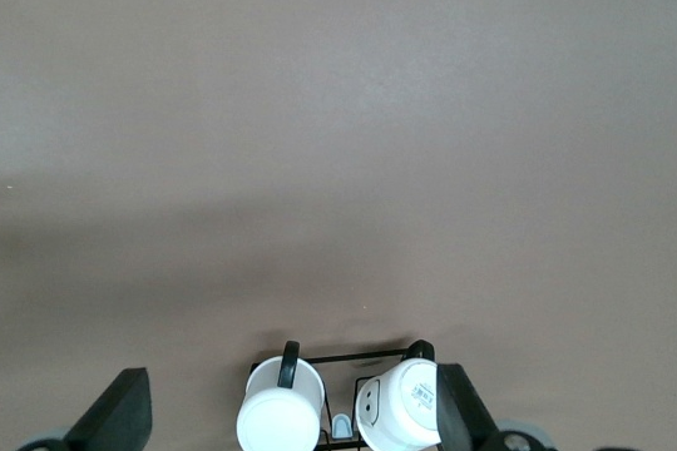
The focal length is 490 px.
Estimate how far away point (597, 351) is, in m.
0.645
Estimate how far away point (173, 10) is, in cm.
57.4
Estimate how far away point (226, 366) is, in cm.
64.4
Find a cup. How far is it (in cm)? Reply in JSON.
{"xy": [280, 411], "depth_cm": 49.5}
